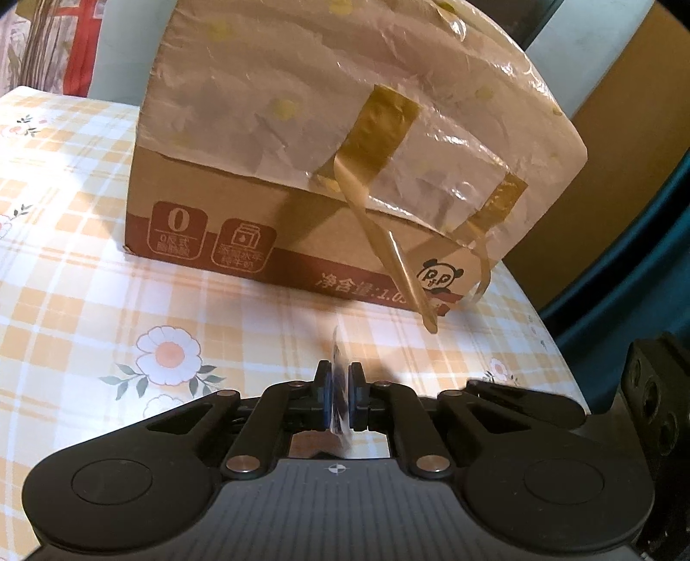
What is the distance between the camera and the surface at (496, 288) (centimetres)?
approx. 45.1 centimetres
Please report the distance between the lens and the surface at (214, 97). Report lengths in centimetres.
approx. 12.2 centimetres
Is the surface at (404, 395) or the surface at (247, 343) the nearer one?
the surface at (404, 395)
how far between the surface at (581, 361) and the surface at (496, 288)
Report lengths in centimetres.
approx. 44.9 centimetres
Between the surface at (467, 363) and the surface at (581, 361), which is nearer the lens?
the surface at (467, 363)
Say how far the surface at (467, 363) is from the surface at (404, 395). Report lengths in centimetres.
approx. 22.7 centimetres
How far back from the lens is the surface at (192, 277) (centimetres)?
approx. 20.1 centimetres
